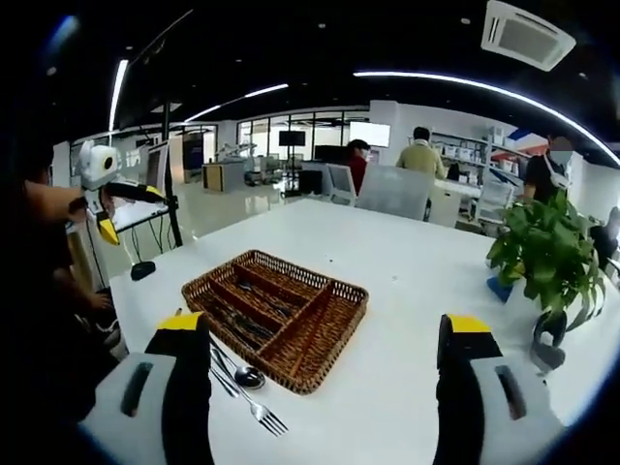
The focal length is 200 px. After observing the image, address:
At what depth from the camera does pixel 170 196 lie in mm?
713

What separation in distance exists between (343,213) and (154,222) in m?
3.646

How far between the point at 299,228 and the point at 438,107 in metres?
5.028

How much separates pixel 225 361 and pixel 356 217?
93.1cm

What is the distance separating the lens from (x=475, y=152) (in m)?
3.638

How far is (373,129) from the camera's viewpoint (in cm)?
279.5

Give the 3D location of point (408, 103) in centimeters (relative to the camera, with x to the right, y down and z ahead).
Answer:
(217.2, -305.9, 411.1)

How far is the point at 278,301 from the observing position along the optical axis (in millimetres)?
436

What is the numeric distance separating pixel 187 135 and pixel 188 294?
696.5cm

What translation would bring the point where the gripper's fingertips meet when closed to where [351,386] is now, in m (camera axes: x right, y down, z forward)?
(0.037, 0.205, 0.127)

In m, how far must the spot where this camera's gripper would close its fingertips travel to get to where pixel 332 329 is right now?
0.286

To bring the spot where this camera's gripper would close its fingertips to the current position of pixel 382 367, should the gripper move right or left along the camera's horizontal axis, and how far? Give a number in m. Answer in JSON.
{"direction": "right", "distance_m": 0.096}

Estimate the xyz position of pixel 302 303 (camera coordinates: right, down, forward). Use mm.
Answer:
(-39, 166, 412)

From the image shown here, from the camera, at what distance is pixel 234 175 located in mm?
4907

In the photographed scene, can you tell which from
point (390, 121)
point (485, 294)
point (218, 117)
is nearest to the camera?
point (485, 294)

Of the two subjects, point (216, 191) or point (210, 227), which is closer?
point (210, 227)

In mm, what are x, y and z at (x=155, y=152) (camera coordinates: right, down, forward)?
(-696, -307, 607)

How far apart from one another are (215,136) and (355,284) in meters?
7.101

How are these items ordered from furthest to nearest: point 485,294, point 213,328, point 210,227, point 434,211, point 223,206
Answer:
1. point 223,206
2. point 210,227
3. point 434,211
4. point 485,294
5. point 213,328

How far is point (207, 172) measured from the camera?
4.863 m

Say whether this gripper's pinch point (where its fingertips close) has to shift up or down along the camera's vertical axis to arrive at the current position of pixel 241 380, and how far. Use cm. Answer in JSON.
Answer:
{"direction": "down", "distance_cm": 18.5}

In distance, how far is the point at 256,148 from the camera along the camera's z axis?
5.885 metres

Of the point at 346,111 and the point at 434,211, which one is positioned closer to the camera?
the point at 434,211

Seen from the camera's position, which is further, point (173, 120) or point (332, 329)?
point (173, 120)

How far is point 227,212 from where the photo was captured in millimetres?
3469

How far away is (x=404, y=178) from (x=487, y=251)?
26.38 inches

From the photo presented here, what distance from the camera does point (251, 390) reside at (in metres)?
0.231
